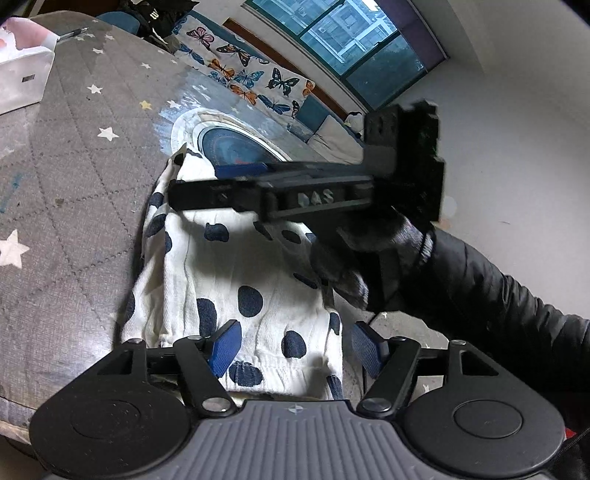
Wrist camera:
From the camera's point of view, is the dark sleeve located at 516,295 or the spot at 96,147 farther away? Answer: dark sleeve located at 516,295
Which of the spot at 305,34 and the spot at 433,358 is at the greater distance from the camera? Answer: spot at 305,34
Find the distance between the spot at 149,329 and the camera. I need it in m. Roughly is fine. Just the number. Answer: 0.13
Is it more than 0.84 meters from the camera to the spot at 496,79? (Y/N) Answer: Y.
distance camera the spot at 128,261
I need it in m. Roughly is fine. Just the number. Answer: 0.16
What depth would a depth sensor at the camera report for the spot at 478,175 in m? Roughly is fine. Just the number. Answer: 1.87
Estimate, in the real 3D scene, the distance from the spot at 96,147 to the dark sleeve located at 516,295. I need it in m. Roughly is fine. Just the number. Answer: 0.46
